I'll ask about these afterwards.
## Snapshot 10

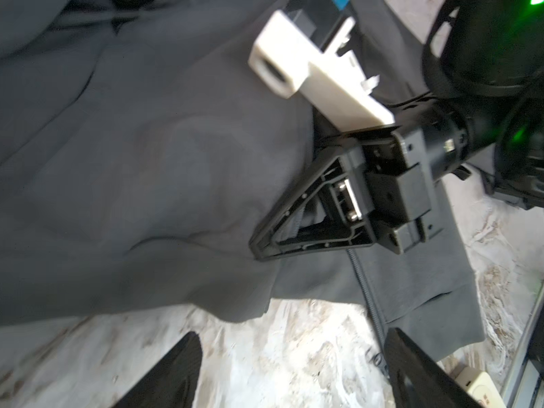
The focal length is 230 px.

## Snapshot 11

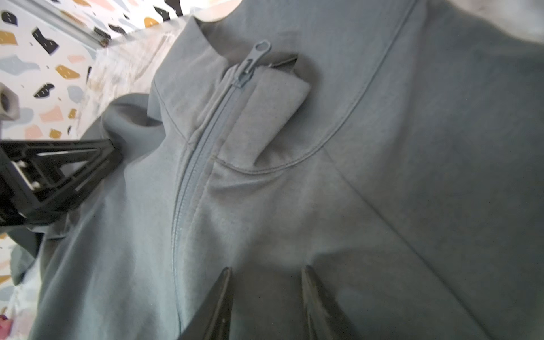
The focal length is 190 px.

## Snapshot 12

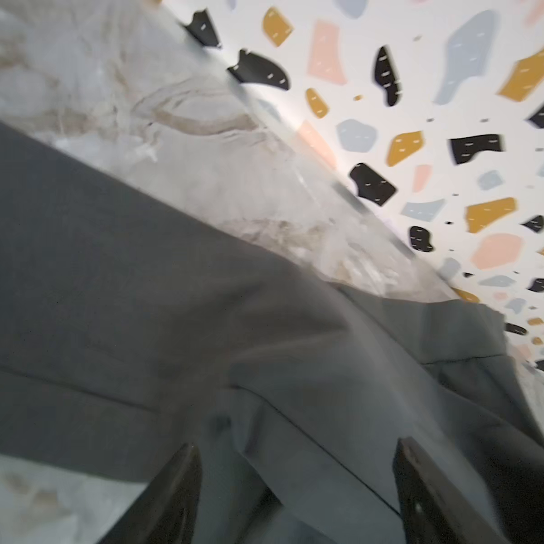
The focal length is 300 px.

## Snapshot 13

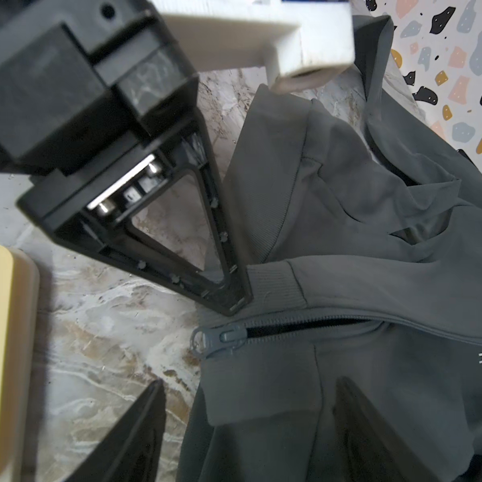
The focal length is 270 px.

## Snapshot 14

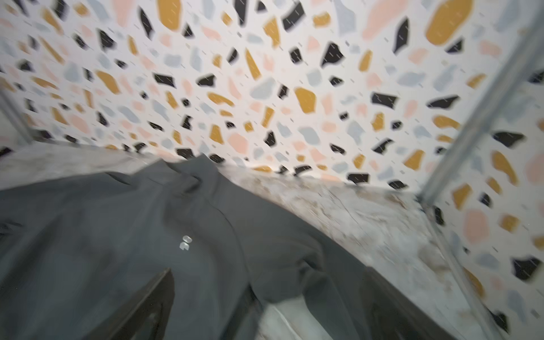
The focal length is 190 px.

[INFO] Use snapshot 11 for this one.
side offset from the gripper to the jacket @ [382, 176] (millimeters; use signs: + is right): 50
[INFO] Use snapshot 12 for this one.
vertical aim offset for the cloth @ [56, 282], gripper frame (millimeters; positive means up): 27
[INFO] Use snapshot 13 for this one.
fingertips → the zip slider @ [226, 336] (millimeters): 32
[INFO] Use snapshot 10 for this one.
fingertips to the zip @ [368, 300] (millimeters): 154
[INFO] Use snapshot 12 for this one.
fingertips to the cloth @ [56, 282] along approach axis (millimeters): 65
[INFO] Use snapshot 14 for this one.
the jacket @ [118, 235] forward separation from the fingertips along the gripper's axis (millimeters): 204
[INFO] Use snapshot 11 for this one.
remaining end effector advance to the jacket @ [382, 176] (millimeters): 8
